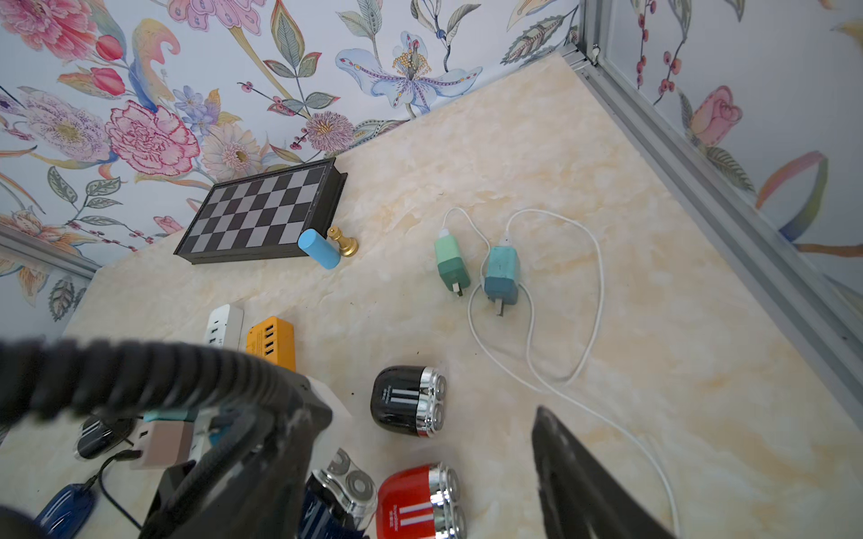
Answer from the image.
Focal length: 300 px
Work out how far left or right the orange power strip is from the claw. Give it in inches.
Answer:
It's 7.7 inches to the left.
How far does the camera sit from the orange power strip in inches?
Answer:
Estimated at 15.0 inches.
